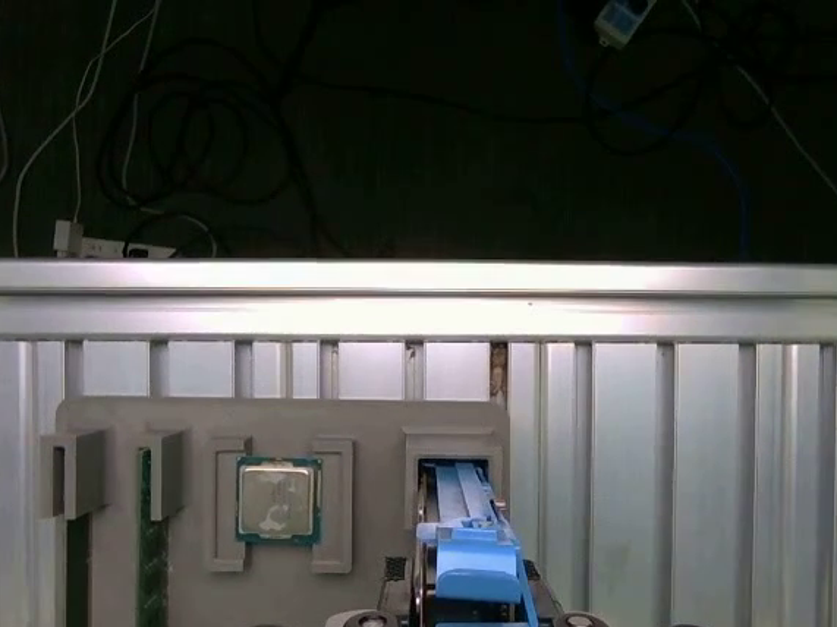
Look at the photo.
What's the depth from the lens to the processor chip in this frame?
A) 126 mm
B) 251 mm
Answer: B
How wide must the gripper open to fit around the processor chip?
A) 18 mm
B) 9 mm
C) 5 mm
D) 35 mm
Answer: D
